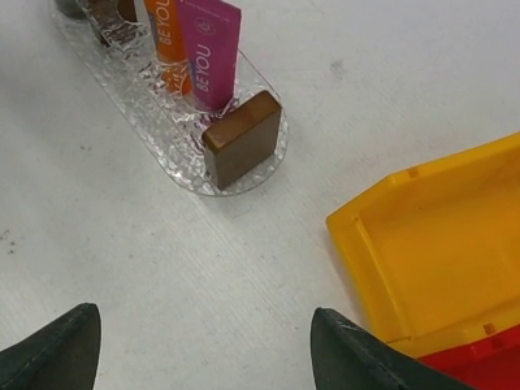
- What's the remaining forward stroke to the pink toothpaste at pixel column 211, row 22? (Unit: inches) Round it. Format: JSON
- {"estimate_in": 9}
- Is the gripper lined up with the pink toothpaste at pixel column 211, row 22 to within 1.4 inches? Format: JSON
- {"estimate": true}
